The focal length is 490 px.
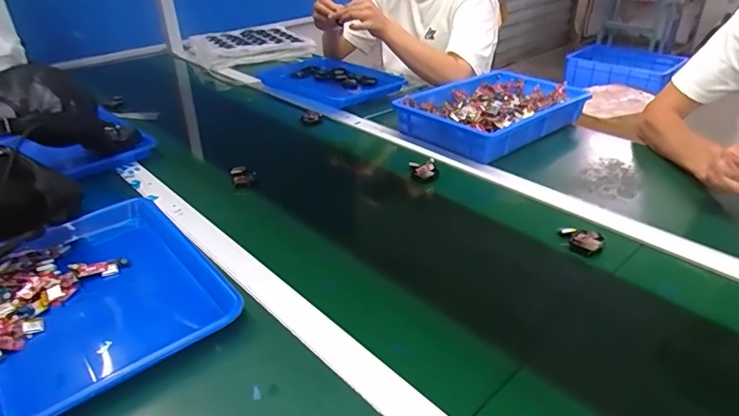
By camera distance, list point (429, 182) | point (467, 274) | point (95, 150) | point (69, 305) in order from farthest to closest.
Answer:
point (95, 150), point (429, 182), point (467, 274), point (69, 305)

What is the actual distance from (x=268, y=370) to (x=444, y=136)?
534mm

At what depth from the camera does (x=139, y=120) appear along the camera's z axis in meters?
1.06

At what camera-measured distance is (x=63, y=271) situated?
592 millimetres

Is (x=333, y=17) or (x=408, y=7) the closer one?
(x=333, y=17)

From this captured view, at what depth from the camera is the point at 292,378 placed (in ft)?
1.53

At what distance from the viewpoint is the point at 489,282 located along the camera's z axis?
0.69 m

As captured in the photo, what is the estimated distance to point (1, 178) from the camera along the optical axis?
1.994ft

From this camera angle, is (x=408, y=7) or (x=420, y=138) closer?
(x=420, y=138)

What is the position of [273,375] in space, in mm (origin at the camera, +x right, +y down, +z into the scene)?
(-93, 162, 468)

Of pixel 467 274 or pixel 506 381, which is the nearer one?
pixel 506 381

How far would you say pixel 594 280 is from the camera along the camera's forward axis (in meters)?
0.62

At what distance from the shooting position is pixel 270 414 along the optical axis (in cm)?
43.1

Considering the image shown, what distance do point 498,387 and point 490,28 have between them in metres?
0.95

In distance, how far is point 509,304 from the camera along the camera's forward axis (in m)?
0.67

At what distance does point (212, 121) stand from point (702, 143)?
1277 mm

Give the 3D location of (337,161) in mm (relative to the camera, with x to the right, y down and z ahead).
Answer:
(-88, -128, 1347)

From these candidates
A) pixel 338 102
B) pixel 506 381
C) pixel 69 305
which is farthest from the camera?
pixel 338 102

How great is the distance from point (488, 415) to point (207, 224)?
17.96 inches

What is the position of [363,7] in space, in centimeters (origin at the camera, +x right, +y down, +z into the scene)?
(-1.2, -43.1, 104.2)

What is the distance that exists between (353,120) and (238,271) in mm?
490

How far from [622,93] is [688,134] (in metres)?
1.73

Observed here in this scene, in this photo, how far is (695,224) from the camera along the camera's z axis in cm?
72.2
